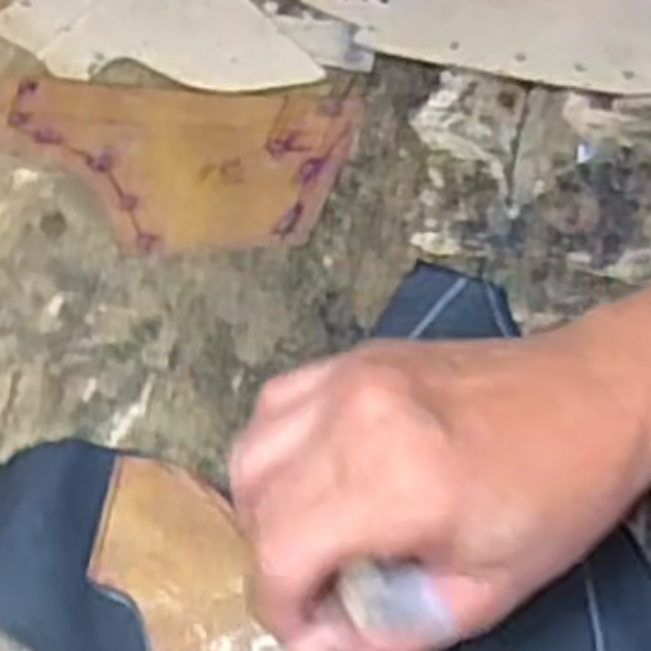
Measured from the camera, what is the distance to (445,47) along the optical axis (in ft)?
1.554

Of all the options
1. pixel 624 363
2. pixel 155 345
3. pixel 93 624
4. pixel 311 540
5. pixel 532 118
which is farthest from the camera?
pixel 532 118

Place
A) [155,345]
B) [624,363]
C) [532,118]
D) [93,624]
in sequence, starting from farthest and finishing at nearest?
[532,118] → [155,345] → [93,624] → [624,363]

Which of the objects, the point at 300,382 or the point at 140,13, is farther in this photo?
the point at 140,13

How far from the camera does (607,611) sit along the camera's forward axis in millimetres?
355

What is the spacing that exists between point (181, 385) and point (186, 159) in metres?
0.096

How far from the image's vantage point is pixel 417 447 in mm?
287

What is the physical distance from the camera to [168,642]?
0.357 meters

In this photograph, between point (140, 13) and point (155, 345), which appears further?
point (140, 13)

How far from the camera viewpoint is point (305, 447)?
309mm

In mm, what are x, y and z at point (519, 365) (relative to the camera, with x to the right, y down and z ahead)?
(51, 10, 317)

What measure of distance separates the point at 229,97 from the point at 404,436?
0.726 ft

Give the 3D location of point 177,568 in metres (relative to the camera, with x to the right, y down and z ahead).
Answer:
(-0.044, 0.073, 0.367)

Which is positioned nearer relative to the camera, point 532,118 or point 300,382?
point 300,382

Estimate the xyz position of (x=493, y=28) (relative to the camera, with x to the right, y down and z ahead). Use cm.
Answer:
(6.6, -11.7, 47.7)

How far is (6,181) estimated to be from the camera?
0.457 meters

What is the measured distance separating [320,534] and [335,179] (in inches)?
7.44

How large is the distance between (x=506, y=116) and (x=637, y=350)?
0.546ft

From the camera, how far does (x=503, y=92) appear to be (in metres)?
0.468

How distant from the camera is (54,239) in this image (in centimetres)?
44.0

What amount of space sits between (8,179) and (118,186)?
0.043m

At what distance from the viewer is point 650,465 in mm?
315

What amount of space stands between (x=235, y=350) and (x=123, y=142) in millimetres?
103
